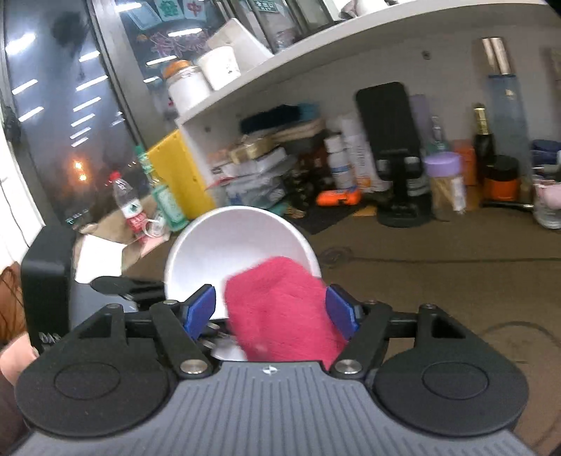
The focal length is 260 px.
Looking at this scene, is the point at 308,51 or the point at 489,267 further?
the point at 308,51

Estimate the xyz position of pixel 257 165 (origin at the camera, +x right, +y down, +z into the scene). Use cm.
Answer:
(-2.6, -10.6, 42.6)

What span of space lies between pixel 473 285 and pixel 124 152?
1187mm

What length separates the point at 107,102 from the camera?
2.835ft

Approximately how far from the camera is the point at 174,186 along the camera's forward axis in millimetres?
603

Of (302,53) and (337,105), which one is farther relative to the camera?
(337,105)

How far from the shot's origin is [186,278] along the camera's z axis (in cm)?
22.5

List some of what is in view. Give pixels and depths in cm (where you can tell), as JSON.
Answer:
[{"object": "bowl", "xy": [238, 253], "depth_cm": 24.1}, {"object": "towel", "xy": [284, 312]}]

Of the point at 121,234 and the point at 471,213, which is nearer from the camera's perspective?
the point at 471,213

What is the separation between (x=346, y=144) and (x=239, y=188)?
19.9 cm

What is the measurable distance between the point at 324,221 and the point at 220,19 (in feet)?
5.104

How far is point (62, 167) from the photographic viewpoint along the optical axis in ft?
2.506

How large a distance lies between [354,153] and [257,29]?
1526 mm

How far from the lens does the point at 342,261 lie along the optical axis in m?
0.289

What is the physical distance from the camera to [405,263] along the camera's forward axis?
238mm

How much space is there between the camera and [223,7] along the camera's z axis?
1131mm

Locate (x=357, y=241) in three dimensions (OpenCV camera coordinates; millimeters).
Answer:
(104, 15, 309)

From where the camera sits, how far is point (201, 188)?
0.542m
